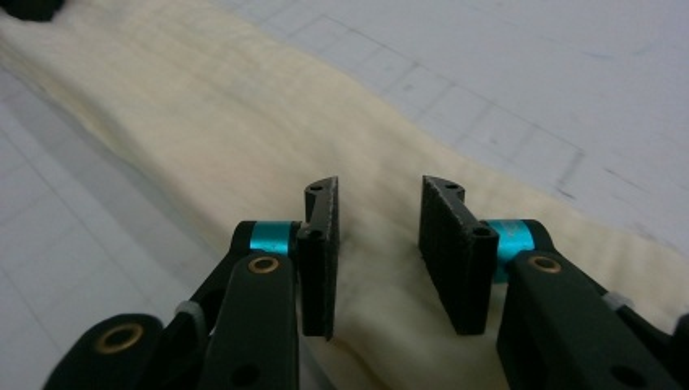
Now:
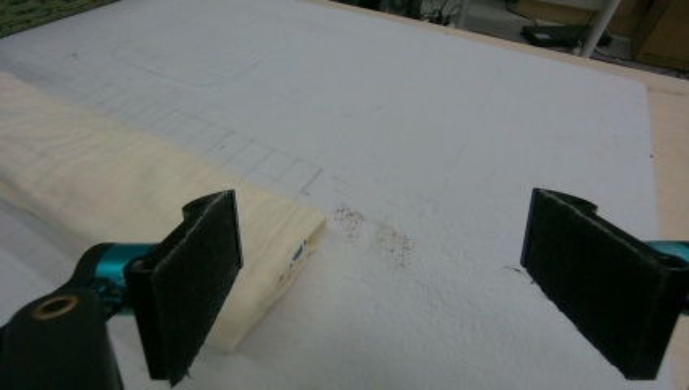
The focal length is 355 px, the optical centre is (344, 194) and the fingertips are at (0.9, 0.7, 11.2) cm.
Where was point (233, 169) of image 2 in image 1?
[435, 129]
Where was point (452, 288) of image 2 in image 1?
out of view
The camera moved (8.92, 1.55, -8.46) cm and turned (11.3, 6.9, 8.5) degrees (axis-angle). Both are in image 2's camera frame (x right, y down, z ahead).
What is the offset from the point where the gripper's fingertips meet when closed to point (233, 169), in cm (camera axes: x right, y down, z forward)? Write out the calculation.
In image 1: (435, 129)
Lens distortion: small
Without the rotation = (435, 129) rotated by (-11.3, -6.9, -8.5) degrees = (384, 191)
Shift in x = 384 - 233 = 151 px
Pixels from centre = 384 - 344 = 40 px
Depth = (focal length · move right - pixels from centre · move ahead) / shift = (355 · 8.92 - 40 · (-8.46)) / 151 = (3166.6 - (-338.4)) / 151 = 3505 / 151 = 23.2 cm
Right of the camera = (x - centre x) · depth / focal length = (233 - 344) · 23.2 / 355 = -7.3 cm
Down from the camera = (y - centre y) · depth / focal length = (169 - 194) · 23.2 / 355 = -1.6 cm
Offset = (right, down, depth) - fingertips = (-7.3, -1.6, 23.2) - (0.9, 0.7, 11.2) = (-8.2, -2.3, 12.0) cm
Between the fingers? no
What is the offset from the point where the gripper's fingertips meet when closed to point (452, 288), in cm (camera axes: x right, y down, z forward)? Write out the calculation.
In image 1: out of view, so can't triangulate
Depth ≈ 17.6 cm
Right of the camera = (x - centre x) · depth / focal length = (452 - 344) · 17.6 / 355 = 5.4 cm
Down from the camera = (y - centre y) · depth / focal length = (288 - 194) · 17.6 / 355 = 4.7 cm
Offset = (right, down, depth) - fingertips = (5.4, 4.7, 17.6) - (0.9, 0.7, 11.2) = (4.5, 4.0, 6.4) cm
Between the fingers? no
